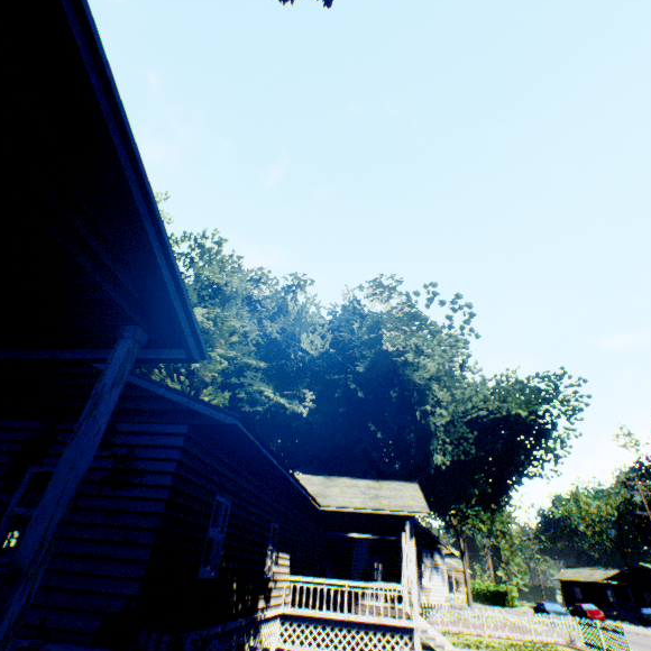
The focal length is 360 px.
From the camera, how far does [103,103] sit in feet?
10.3

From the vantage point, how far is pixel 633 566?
51509 mm

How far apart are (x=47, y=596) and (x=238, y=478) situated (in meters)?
4.43

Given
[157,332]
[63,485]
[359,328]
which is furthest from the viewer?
[359,328]

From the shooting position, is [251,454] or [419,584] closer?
[251,454]

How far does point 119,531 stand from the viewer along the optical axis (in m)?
6.40

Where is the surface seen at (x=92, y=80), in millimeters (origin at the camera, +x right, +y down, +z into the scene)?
(-1977, -2085, 3013)

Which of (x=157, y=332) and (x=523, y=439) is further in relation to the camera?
(x=523, y=439)

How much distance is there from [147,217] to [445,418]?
19.1m

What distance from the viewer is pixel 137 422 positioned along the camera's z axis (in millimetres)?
7546

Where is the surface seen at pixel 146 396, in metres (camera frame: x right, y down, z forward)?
(-3.88, 1.55, 7.87)

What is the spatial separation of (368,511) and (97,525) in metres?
10.6

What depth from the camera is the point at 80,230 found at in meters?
3.52

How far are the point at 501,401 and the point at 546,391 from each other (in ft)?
9.05

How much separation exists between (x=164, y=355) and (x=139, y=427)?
3.66 m

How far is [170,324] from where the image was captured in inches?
179

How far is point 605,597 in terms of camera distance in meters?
57.1

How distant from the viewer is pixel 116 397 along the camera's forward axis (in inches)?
158

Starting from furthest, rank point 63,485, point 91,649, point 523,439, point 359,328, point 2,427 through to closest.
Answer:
point 359,328
point 523,439
point 2,427
point 91,649
point 63,485

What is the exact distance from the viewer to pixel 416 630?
41.9 ft

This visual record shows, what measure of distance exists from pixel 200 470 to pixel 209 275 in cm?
2117

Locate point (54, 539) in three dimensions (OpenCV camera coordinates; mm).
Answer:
(-2410, 1905, 3258)

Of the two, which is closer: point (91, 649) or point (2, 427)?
point (91, 649)
